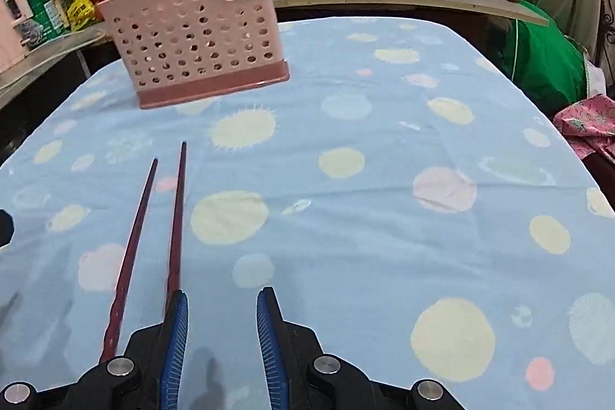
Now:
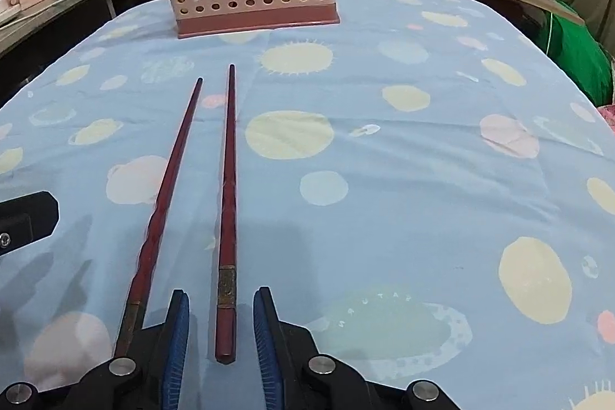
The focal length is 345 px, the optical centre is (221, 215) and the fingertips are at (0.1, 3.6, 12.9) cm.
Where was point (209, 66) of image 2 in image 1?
[165, 143]
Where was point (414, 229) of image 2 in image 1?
[331, 305]
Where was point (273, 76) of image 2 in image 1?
[219, 153]
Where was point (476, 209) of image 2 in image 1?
[396, 278]
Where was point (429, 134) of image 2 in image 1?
[360, 202]
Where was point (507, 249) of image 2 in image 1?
[424, 314]
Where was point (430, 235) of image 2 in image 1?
[345, 309]
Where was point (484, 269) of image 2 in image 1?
[395, 338]
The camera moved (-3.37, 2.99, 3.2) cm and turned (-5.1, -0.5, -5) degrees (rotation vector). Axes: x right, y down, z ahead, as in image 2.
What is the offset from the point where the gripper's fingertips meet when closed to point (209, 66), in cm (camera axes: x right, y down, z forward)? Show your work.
Same point in image 1: (165, 143)
Lens distortion: too large to triangulate
Depth ~ 28.6 cm
Right of the camera ~ -1.1 cm
Down from the camera ~ -13.3 cm
Offset = (right, down, depth) - fingertips = (-1.1, -13.3, 28.6) - (0.1, 3.6, 12.9) = (-1.2, -16.9, 15.7) cm
Between the fingers? no
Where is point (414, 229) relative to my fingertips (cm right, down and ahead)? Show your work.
Same point in image 1: (331, 305)
Lens distortion: too large to triangulate
Depth ~ 14.1 cm
Right of the camera ~ 8.9 cm
Down from the camera ~ 0.6 cm
Offset = (right, down, depth) - fingertips = (8.9, 0.6, 14.1) - (0.1, 3.6, 12.9) = (8.8, -3.0, 1.2) cm
Between the fingers? no
